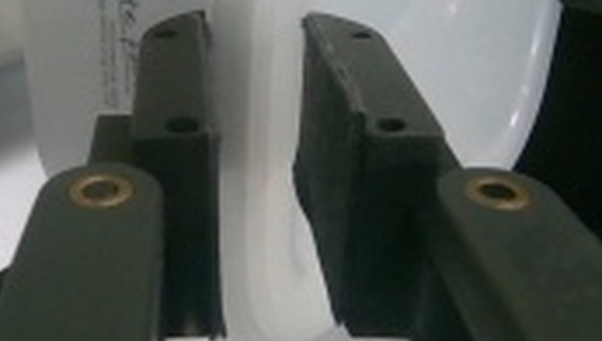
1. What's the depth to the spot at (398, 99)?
8.5 centimeters
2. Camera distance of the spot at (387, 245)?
8.5 centimeters
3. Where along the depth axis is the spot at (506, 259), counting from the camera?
6.8 centimeters
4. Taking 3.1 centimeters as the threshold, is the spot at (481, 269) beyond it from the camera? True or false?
true
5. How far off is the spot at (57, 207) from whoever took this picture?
6.9 centimeters
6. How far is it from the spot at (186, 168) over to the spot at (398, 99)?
2.5 centimeters
